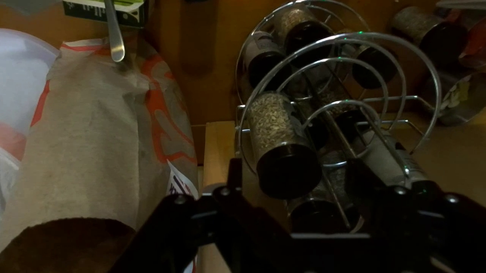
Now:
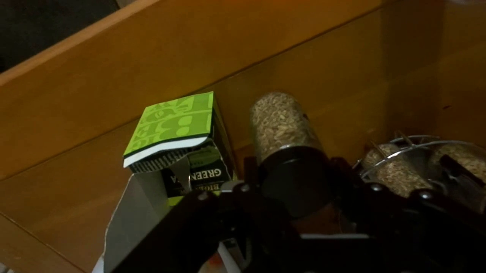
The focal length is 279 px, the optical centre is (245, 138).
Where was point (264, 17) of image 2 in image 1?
out of view
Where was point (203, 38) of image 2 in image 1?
out of view
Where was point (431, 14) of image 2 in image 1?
out of view
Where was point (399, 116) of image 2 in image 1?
out of view
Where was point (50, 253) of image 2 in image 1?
out of view
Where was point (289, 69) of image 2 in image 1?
out of view
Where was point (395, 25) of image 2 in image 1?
out of view
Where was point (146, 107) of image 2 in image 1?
out of view
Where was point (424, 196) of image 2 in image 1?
on the gripper
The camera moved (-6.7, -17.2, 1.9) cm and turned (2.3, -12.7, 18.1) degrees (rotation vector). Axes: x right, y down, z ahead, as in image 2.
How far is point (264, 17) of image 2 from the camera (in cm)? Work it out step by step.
Match in image 1: out of view, so can't triangulate
Estimated depth ≈ 23.5 cm
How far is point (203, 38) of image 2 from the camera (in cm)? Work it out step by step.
Match in image 1: out of view, so can't triangulate
Estimated depth ≈ 24.2 cm
